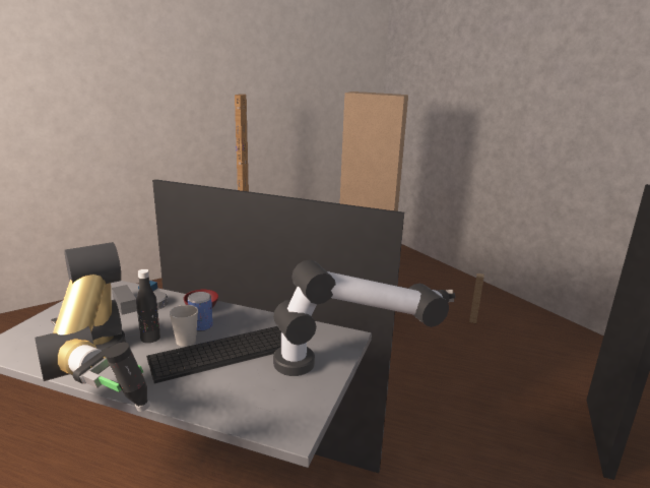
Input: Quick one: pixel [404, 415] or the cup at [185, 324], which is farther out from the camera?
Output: Pixel [404, 415]
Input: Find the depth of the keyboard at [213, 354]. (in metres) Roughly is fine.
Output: Around 1.5 meters
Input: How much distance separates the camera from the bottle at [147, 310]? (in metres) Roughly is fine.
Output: Around 1.5 meters
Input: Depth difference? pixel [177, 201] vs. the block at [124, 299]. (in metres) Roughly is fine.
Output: Around 0.5 meters
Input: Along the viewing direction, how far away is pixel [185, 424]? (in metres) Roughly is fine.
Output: Around 1.2 meters
